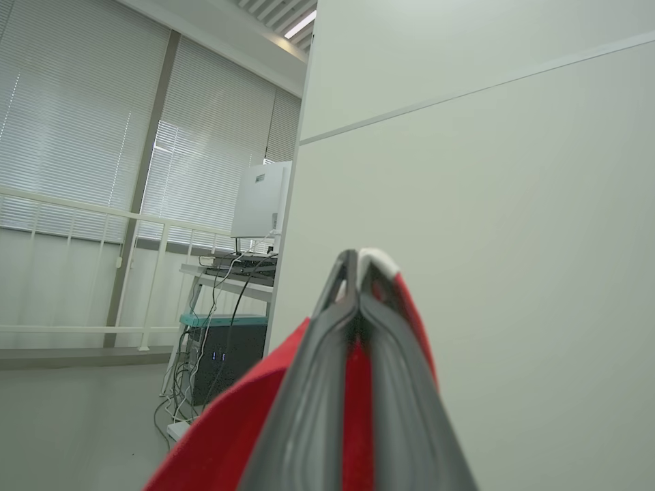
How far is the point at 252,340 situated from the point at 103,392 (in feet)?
2.671

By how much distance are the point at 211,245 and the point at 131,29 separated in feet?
5.285

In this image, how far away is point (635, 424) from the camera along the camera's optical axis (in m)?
0.419

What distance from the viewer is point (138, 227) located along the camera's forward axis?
245.1 centimetres

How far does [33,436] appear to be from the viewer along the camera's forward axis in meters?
1.457

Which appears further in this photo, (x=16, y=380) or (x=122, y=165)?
(x=122, y=165)

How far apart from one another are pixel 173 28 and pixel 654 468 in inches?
126.39

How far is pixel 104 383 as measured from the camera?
196.2cm

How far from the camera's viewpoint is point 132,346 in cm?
240.1

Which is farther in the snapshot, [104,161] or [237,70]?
[237,70]

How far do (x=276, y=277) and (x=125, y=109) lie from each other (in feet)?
6.839

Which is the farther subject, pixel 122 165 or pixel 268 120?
pixel 268 120

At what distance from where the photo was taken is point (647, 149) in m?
0.475

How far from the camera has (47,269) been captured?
216.5cm

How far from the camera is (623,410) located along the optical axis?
0.432 meters

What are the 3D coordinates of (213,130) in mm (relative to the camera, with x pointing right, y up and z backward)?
(-907, 924, -2769)

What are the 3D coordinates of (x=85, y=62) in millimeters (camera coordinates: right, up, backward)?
(-1560, 1186, -2253)

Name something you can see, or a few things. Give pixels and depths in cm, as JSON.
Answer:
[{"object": "white railing", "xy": [31, 205], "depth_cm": 211.9}]
